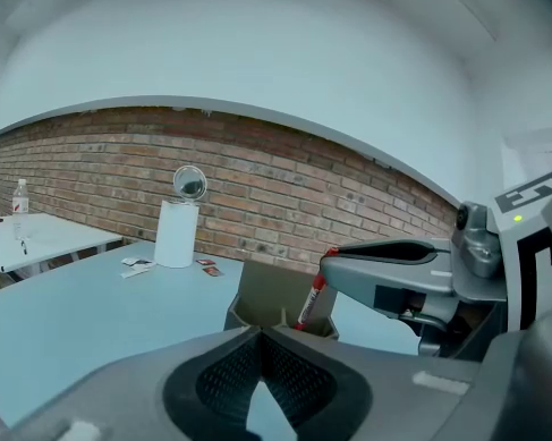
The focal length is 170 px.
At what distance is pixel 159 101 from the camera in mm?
598

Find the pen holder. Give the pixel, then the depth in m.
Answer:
(269,295), 0.241 m

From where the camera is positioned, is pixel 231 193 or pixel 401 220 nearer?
pixel 231 193

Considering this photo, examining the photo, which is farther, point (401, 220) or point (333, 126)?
point (401, 220)

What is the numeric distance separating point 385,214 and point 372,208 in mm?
102

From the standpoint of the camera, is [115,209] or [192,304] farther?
[115,209]

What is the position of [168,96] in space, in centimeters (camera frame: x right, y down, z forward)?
(-43.0, -54.0, 57.2)

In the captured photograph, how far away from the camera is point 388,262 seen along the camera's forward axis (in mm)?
107

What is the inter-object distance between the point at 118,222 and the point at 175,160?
1.389 feet

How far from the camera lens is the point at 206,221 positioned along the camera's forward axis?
0.725 meters

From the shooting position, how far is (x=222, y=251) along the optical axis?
2.419 feet

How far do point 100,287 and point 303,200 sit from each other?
2.578 ft

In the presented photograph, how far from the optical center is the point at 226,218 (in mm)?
739

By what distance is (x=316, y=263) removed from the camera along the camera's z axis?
2.663 feet

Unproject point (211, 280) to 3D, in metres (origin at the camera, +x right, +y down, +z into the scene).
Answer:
(-0.194, 0.179, 0.468)

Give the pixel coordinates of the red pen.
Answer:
(314, 298)

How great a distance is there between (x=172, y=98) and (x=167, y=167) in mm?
306

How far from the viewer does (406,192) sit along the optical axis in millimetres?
897

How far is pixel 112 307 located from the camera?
0.689ft
